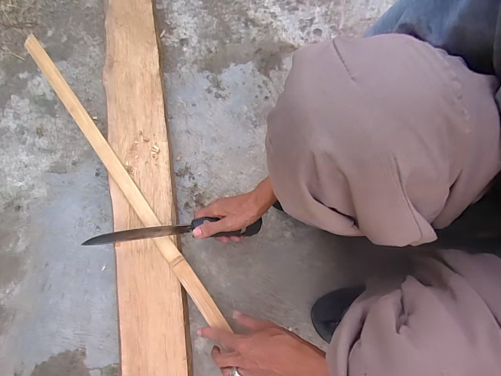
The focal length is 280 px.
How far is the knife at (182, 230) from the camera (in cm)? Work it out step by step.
Opposite edges: (87, 239), (261, 229)
True span across the line of sight ~ 31.1 cm
Span in the image = sqrt((261 - 87)**2 + (239 - 229)**2) = 174 px
Distance from the camera = focal length * true span / span in the image = 280 * 31.1 / 174 = 50.0 cm
